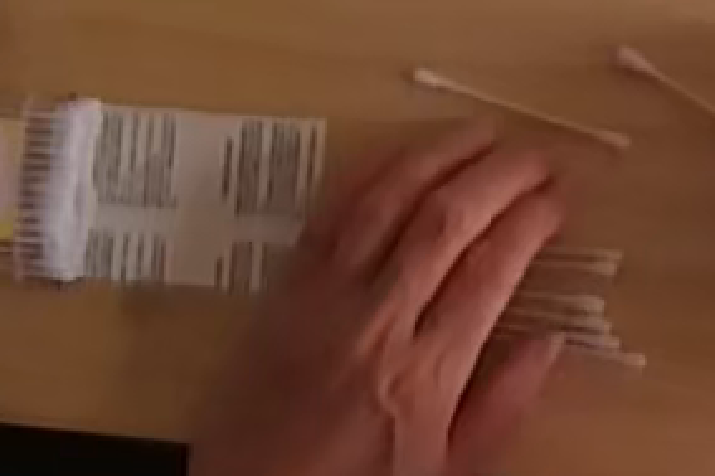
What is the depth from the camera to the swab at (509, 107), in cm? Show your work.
Edges: (410, 72), (631, 145)
True size across the view ≈ 7.6 cm
Apparent size = √((631 - 410)² + (145 - 72)²) = 233 px
Focal length ≈ 1410 px
Distance from the camera = focal length · true size / apparent size = 1410 · 7.6 / 233 = 46.0 cm
